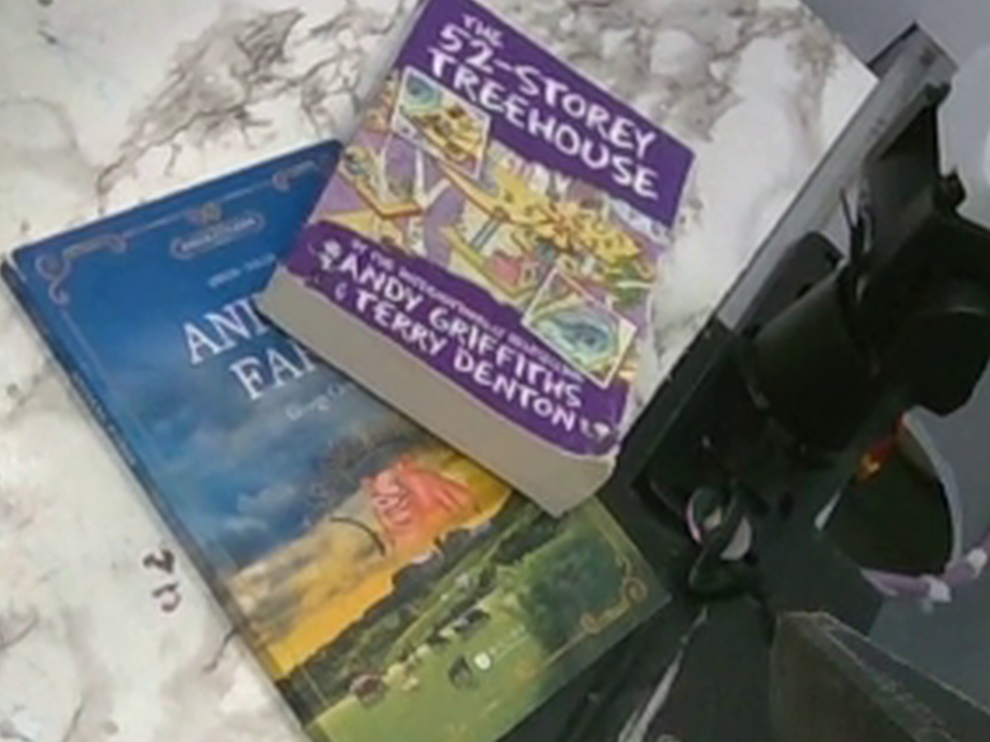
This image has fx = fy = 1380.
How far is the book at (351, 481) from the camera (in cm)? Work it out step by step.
True span ≈ 20.6 cm
Opposite edges: (147, 206), (523, 712)
Span in pixels = √((523 - 147)² + (712 - 206)²) = 630 px
Depth = focal length × true span / span in pixels = 1380 × 20.6 / 630 = 45.1 cm
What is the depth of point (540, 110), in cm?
55.2
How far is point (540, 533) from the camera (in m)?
0.478
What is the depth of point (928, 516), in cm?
60.8
